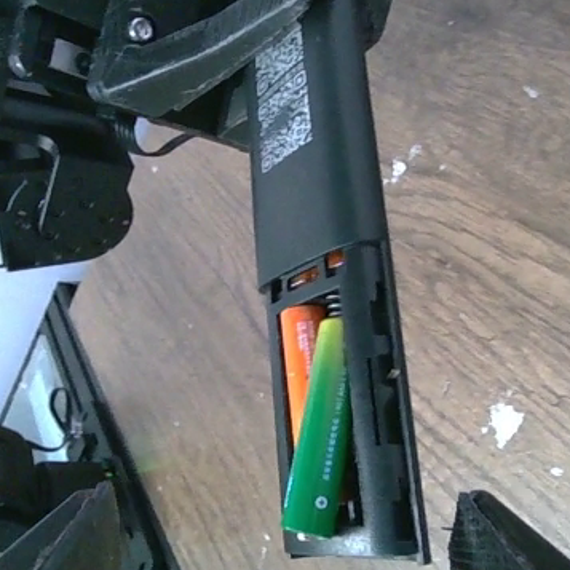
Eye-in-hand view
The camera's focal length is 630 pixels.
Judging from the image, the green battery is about 4 cm long.
